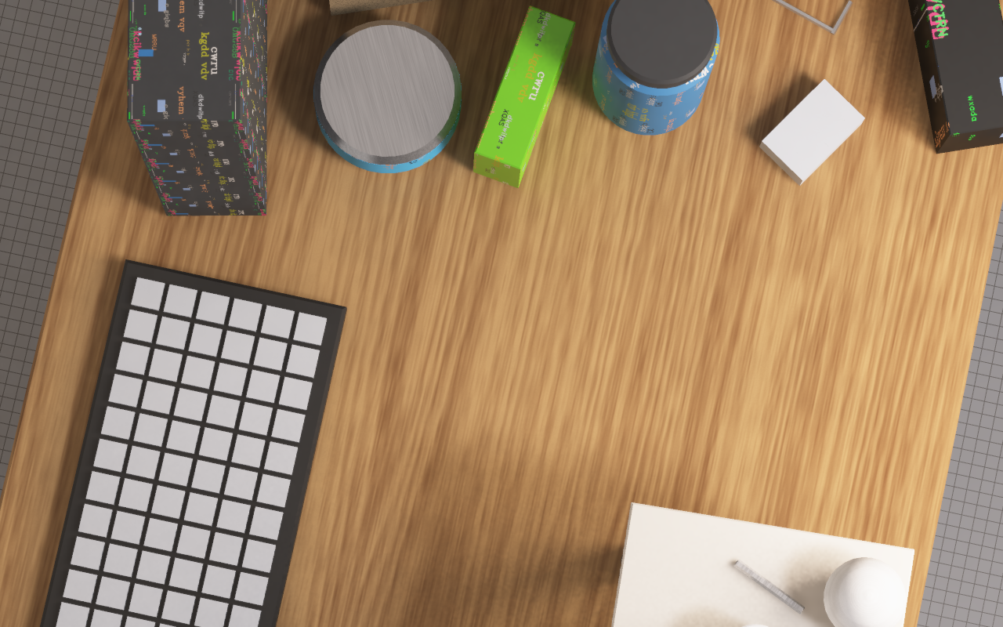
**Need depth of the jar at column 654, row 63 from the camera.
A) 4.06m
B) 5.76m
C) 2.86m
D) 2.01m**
D

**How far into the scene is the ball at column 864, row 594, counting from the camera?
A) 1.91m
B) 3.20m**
A

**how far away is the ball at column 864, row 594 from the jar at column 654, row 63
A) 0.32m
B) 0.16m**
A

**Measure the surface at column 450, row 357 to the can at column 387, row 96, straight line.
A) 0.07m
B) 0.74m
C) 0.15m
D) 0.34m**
C

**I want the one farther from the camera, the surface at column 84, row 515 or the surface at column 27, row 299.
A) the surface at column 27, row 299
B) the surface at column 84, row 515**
A

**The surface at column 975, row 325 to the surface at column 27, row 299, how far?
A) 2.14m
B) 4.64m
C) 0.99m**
C

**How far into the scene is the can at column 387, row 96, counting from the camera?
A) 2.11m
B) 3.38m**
A

